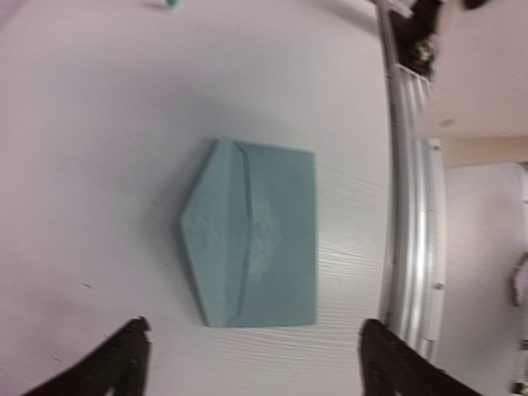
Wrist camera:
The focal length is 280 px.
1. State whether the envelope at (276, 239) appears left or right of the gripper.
right
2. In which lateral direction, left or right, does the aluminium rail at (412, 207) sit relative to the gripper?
right
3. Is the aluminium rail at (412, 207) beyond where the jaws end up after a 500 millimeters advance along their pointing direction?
no
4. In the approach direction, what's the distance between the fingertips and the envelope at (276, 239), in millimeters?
209 millimeters
